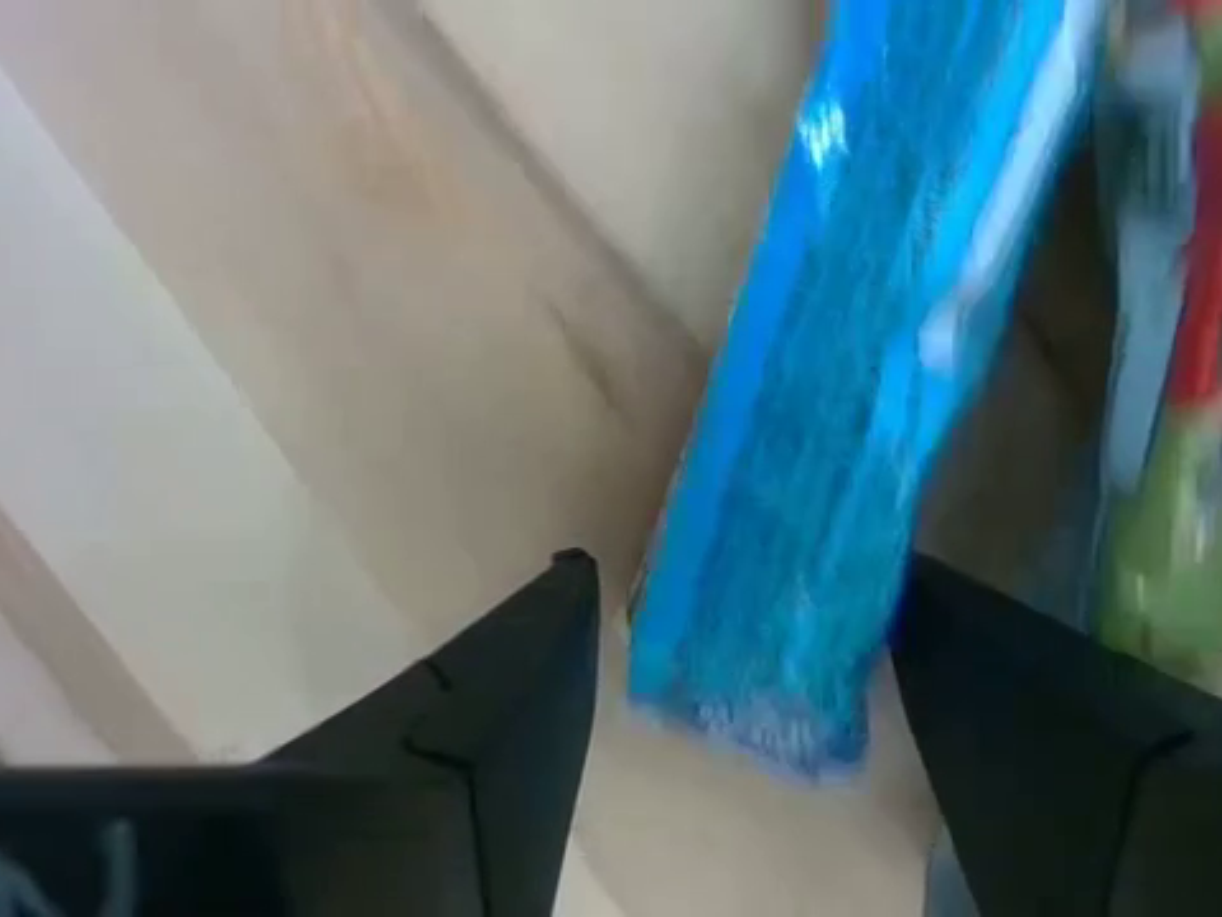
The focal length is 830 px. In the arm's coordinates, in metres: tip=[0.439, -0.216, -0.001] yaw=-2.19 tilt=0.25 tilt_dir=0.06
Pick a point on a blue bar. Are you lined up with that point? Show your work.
Blue bar: pixel (854, 434)
Spot straight below the gripper: (762, 592)
Gap right in the picture ~ 0.011 m
Gap up in the picture ~ 0.024 m
Picture right, in the arm's axes = (cos(yaw), sin(yaw)) = (cos(-2.19), sin(-2.19)) = (-0.580, -0.814)
Picture up, in the arm's axes = (-sin(yaw), cos(yaw)) = (0.814, -0.580)
Move = gap right * picture right + gap up * picture up = 0.011 * (-0.580, -0.814) + 0.024 * (0.814, -0.580) = (0.013, -0.023) m
Goal = tip + move = (0.439, -0.216) + (0.013, -0.023) = (0.452, -0.239) m
Distance to move = sqrt(0.013**2 + (-0.023)**2) = 0.026 m
Lined up (within 0.02 m)? 0.026 >= 0.02, so no
